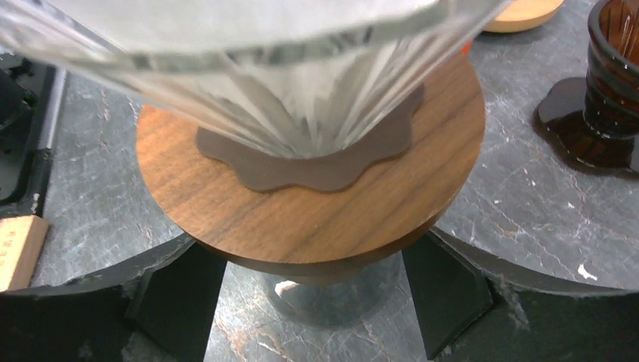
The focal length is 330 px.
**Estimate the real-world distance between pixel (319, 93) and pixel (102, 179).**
approx. 269 millimeters

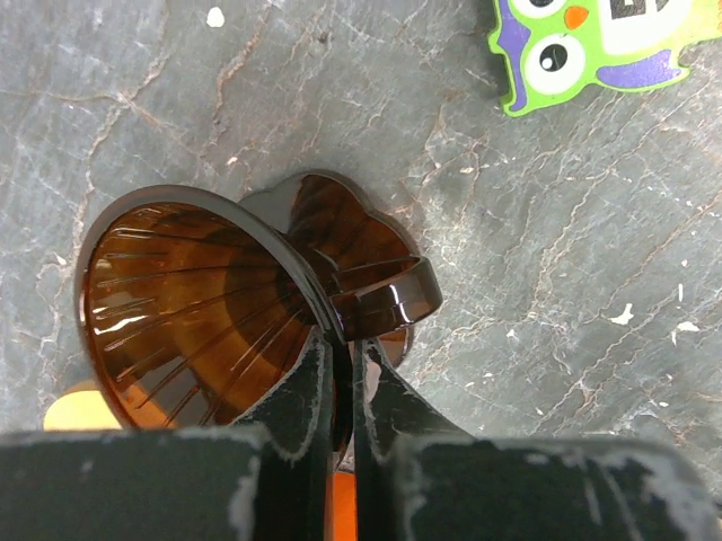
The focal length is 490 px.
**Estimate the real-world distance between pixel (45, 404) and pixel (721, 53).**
approx. 398 millimeters

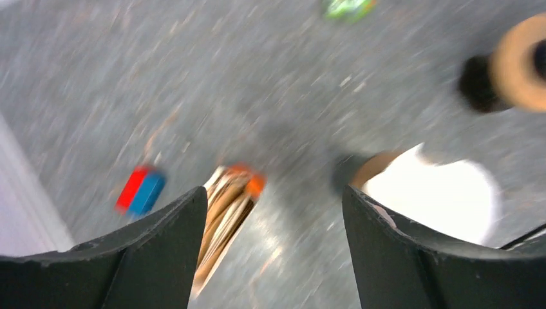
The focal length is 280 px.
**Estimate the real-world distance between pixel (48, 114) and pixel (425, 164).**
approx. 518 millimeters

